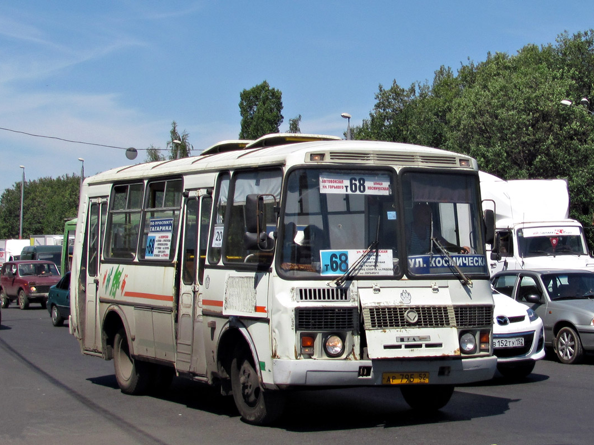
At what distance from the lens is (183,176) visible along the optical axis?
9347 mm

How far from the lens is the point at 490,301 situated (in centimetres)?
788

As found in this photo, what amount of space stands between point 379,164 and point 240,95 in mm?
49596

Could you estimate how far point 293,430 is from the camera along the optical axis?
25.1ft

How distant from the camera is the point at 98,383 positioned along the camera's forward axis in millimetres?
11515

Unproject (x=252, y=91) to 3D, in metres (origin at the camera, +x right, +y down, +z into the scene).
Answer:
(-3.17, -9.33, 56.03)

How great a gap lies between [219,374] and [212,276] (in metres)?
1.03

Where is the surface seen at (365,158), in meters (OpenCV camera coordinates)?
(0.67, -0.63, 7.69)

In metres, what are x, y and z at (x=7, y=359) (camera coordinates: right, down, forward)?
(-5.36, 2.53, 14.60)

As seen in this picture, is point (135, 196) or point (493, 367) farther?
point (135, 196)

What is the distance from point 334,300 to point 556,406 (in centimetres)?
353

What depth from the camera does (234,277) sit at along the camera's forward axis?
8.00 metres

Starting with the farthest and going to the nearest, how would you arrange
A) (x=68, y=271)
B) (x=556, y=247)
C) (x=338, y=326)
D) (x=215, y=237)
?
(x=68, y=271) → (x=556, y=247) → (x=215, y=237) → (x=338, y=326)

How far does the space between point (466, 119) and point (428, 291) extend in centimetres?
3608

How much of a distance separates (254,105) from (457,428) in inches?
1966

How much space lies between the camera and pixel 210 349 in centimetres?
834

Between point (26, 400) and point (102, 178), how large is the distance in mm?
3231

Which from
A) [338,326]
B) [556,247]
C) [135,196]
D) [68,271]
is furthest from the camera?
[68,271]

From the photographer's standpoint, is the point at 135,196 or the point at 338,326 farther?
the point at 135,196

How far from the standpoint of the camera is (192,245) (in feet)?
29.5

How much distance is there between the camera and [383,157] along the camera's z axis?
25.5ft

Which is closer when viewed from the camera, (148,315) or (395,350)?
(395,350)

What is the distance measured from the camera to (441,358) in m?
7.41
